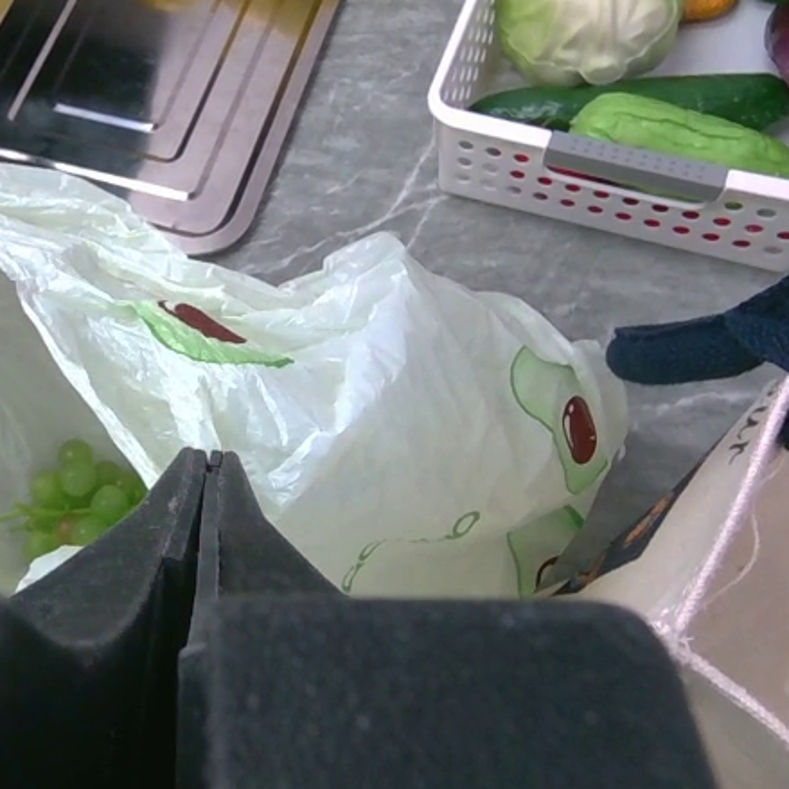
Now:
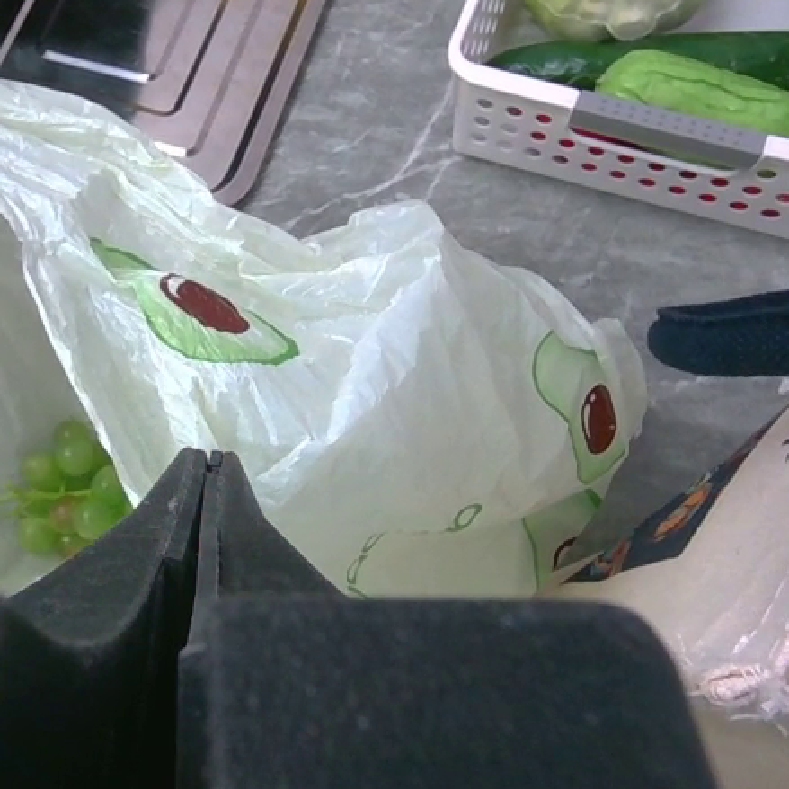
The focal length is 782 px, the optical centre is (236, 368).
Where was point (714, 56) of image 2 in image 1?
[681, 98]
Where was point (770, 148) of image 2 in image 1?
[731, 181]
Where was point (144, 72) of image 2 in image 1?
[149, 122]
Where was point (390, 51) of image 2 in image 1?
[380, 98]
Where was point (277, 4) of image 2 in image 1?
[273, 57]
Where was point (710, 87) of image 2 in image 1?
[676, 126]
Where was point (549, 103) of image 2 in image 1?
[524, 143]
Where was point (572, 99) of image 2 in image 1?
[545, 139]
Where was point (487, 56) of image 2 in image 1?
[470, 102]
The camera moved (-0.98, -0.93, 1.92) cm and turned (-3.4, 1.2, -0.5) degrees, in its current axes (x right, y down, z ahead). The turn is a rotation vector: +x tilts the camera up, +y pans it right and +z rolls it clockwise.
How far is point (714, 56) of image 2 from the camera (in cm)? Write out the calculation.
Match in image 1: (681, 98)
Lens distortion: small
Corrected for the turn = (681, 98) rotated by (3.4, -1.2, 0.5) degrees = (672, 52)
Shift in x = 672 - 714 = -42 px
Pixels from centre = 672 - 236 = 436 px
Depth = (focal length * move right - pixels from centre * move ahead) / shift = (782 * (-0.98) - 436 * 1.92) / (-42) = (-766.36 - 837.12) / (-42) = -1603.48 / (-42) = 38.2 cm
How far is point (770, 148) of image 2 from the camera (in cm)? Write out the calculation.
Match in image 1: (731, 181)
Lens distortion: small
Corrected for the turn = (731, 181) rotated by (3.4, -1.2, 0.5) degrees = (718, 138)
Shift in x = 718 - 770 = -52 px
Pixels from centre = 718 - 236 = 482 px
Depth = (focal length * move right - pixels from centre * move ahead) / shift = (782 * (-0.98) - 482 * 1.92) / (-52) = (-766.36 - 925.44) / (-52) = -1691.8 / (-52) = 32.5 cm
